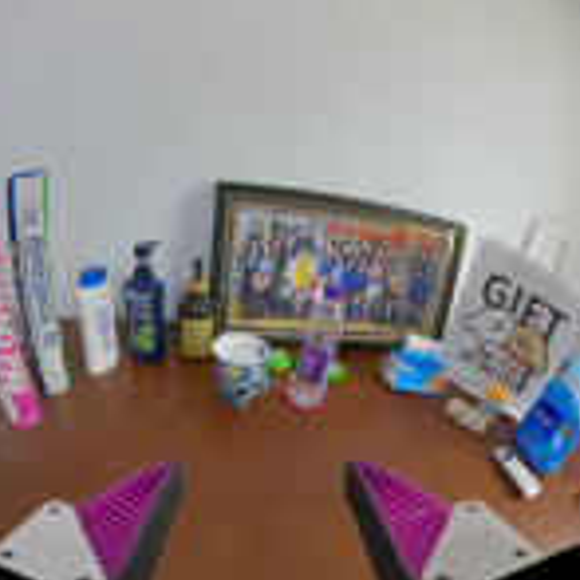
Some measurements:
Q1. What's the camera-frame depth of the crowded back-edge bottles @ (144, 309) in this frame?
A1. 58.5 cm

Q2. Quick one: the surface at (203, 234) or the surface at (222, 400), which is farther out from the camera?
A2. the surface at (203, 234)

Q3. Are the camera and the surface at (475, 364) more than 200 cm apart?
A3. no

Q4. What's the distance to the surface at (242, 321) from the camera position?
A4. 74.5 cm

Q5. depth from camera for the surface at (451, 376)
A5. 75.7 cm

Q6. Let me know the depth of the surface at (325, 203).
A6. 70.1 cm

